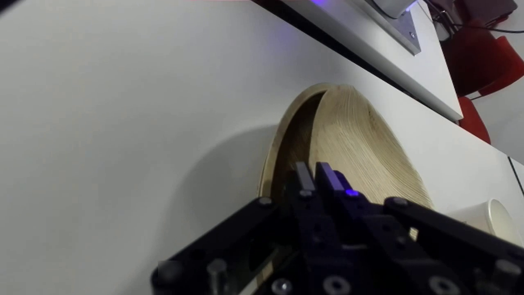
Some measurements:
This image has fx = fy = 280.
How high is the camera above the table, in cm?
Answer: 18.9
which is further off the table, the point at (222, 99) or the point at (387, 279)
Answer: point at (387, 279)
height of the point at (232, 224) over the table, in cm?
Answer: 9.6
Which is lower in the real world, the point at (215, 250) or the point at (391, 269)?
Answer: point at (215, 250)
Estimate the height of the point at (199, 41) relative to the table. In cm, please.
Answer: 0.0
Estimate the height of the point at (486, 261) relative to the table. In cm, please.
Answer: 15.1
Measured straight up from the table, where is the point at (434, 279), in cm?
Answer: 15.0
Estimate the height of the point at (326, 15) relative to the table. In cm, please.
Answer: 1.6
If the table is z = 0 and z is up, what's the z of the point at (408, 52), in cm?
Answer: 1.9
